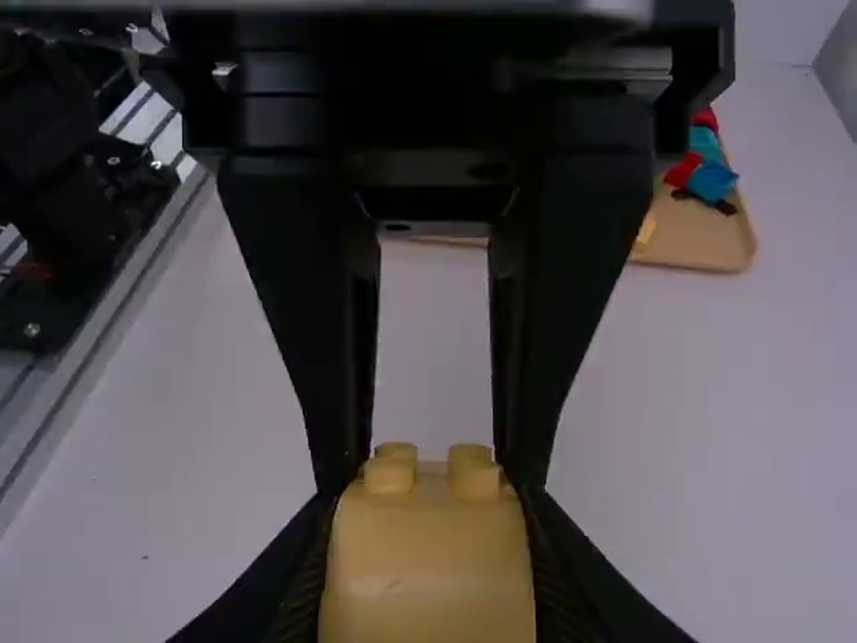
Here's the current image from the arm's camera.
(1) From fingertips to the block at x=429, y=569, what's the distance (m)? Digits only.
Solution: 0.017
